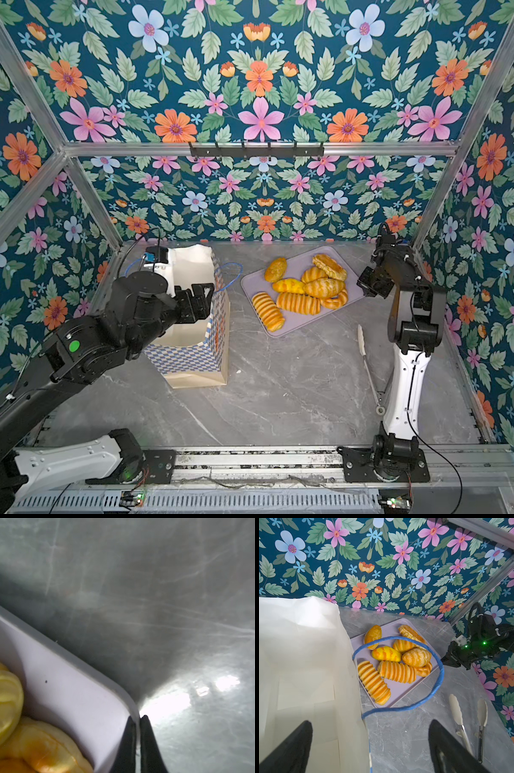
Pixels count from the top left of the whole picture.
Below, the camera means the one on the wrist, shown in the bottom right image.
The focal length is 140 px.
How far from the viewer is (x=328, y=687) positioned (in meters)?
0.422

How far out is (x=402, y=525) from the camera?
458mm

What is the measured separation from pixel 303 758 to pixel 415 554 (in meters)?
0.617

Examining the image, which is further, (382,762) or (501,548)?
(501,548)

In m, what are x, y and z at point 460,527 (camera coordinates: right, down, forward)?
(0.244, -0.366, 0.504)

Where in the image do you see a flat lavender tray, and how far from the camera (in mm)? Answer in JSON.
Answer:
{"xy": [398, 690], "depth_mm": 513}

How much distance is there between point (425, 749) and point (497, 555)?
0.730 m

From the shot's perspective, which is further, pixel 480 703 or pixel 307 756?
pixel 480 703

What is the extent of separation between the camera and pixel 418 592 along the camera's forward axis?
686 millimetres

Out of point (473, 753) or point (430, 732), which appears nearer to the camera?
point (430, 732)

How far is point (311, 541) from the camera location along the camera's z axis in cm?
42.2

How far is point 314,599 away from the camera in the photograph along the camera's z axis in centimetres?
22.5

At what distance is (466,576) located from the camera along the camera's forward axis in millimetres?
677

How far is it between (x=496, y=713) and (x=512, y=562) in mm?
579

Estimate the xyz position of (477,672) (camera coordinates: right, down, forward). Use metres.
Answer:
(0.462, 0.128, 0.784)

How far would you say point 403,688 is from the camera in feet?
1.717

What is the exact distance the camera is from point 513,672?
0.657 m

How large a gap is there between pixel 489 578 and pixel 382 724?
0.754m
